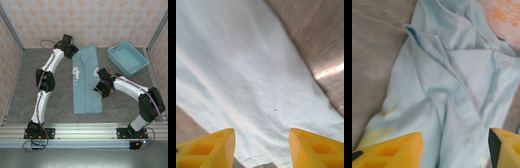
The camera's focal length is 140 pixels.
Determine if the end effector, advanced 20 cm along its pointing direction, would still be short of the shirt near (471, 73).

no

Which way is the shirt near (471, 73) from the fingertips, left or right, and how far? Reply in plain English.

In the left-right direction, the shirt near (471, 73) is displaced from the claw by 2.5 cm right.

